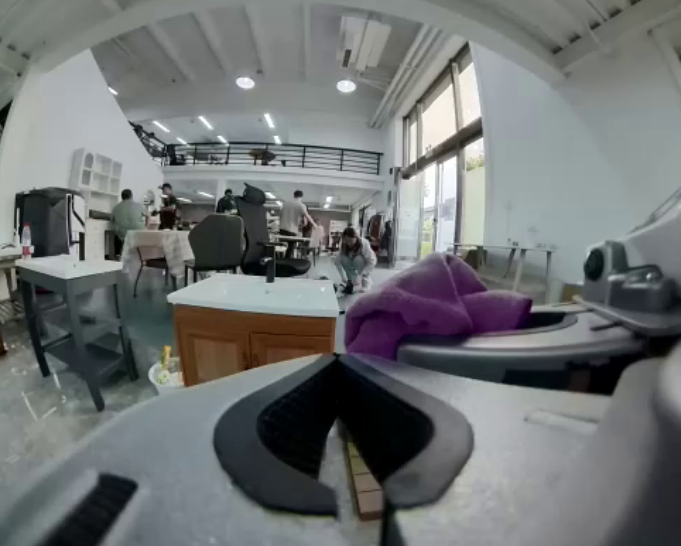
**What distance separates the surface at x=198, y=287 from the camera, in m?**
0.79 m

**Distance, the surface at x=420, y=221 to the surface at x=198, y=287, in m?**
4.85 m

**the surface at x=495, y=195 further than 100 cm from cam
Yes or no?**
yes

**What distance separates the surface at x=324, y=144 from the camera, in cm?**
573 cm

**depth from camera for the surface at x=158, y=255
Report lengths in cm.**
183 cm

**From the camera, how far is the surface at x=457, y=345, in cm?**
8 cm

